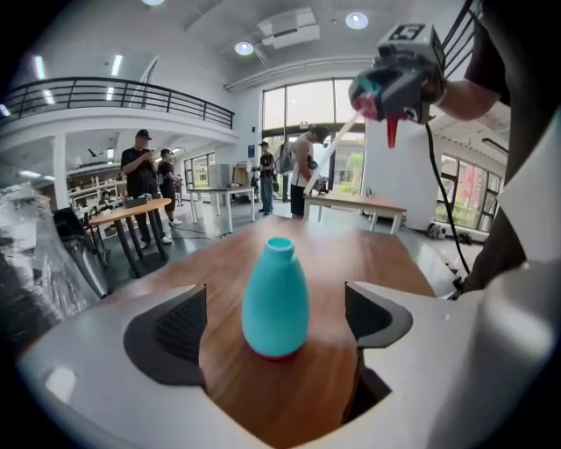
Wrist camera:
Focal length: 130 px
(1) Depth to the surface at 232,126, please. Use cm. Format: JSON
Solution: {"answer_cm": 438}
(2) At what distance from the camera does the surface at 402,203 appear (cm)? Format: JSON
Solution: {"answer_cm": 277}
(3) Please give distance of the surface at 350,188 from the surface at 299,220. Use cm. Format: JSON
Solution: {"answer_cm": 372}
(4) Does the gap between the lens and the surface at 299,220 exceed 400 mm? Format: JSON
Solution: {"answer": true}
